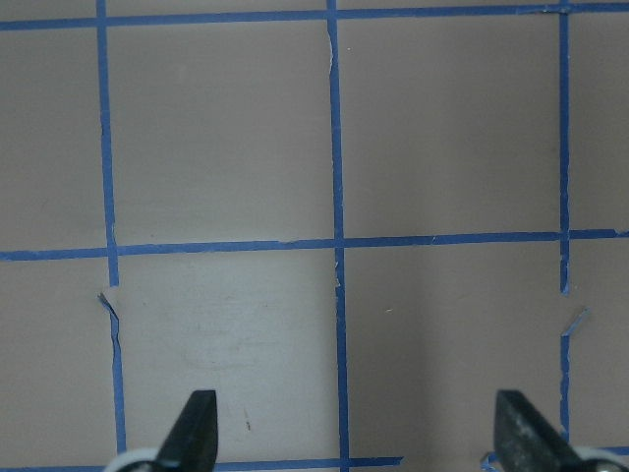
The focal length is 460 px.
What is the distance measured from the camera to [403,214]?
0.484 metres

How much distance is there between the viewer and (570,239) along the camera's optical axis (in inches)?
19.17

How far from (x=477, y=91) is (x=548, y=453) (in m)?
0.436

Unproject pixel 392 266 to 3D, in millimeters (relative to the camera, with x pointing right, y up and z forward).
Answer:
(81, -31, 487)

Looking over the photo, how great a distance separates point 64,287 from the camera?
48.4cm

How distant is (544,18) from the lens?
47.5cm

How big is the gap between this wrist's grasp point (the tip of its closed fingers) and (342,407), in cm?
35.7

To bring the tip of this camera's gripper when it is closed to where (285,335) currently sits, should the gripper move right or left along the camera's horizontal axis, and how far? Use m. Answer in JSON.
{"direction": "left", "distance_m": 0.046}

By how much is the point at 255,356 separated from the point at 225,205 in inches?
6.50

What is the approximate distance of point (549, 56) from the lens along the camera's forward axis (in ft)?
1.567

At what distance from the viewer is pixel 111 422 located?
0.492 m

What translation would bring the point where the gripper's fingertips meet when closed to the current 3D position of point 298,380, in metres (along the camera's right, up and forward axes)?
(-0.033, -0.096, 0.332)

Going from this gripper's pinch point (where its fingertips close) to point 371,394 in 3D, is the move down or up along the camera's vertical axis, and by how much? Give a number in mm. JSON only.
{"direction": "down", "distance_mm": 112}

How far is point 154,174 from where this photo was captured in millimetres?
480

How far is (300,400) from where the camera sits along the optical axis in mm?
493

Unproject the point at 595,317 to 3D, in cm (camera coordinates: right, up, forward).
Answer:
(30.0, -8.6, 49.1)

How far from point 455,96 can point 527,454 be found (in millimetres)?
421

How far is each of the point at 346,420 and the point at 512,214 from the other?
0.931 ft

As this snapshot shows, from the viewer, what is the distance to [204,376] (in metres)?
0.491

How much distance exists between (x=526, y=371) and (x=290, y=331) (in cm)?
25.9

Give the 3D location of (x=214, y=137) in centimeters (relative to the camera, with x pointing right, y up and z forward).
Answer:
(-10.7, 10.6, 47.8)

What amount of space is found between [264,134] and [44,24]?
255 mm
